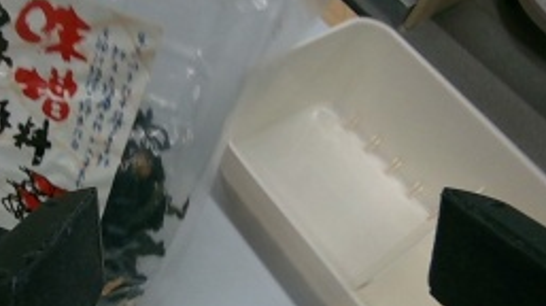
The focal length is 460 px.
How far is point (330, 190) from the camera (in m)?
0.358
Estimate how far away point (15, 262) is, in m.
0.067
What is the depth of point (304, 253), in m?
0.288
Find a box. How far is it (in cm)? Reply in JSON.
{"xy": [355, 132], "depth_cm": 38.6}
